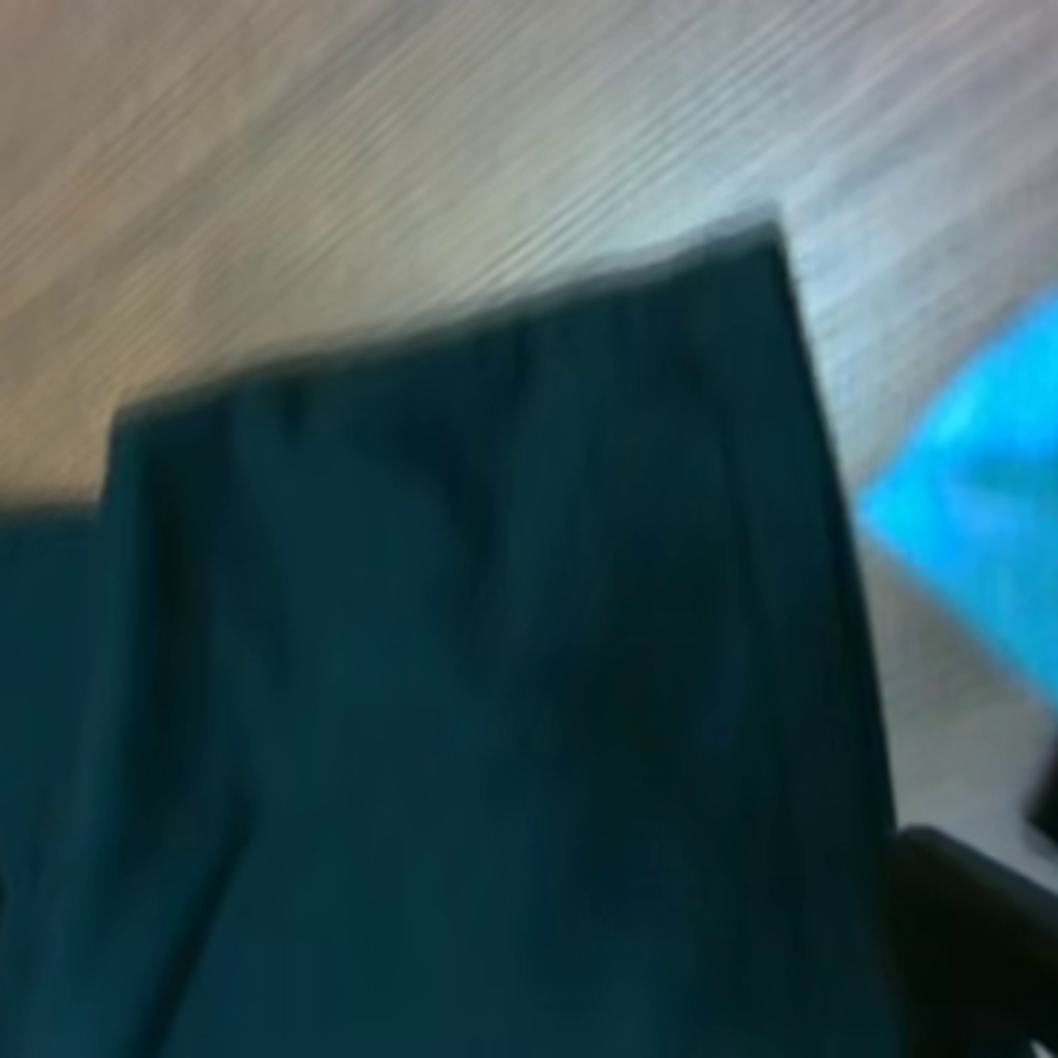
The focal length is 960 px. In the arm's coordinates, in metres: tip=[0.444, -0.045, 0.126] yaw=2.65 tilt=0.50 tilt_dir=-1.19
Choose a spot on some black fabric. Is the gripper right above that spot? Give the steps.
Black fabric: at (389, 718)
Spot straight below the gripper: (657, 621)
Gap right in the image ~ -0.068 m
Gap up in the image ~ -0.033 m
Image right, in the arm's axes = (cos(yaw), sin(yaw)) = (cos(2.65), sin(2.65)) = (-0.882, 0.472)
Image up, in the arm's axes = (-sin(yaw), cos(yaw)) = (-0.472, -0.882)
Move = gap right * image right + gap up * image up = -0.068 * (-0.882, 0.472) + (-0.033) * (-0.472, -0.882) = (0.076, -0.003) m
Goal = tip + move = (0.444, -0.045) + (0.076, -0.003) = (0.520, -0.048) m
Length of the move = sqrt(0.076**2 + (-0.003)**2) = 0.076 m
Lined up (within 0.02 m)? 0.076 >= 0.02, so no
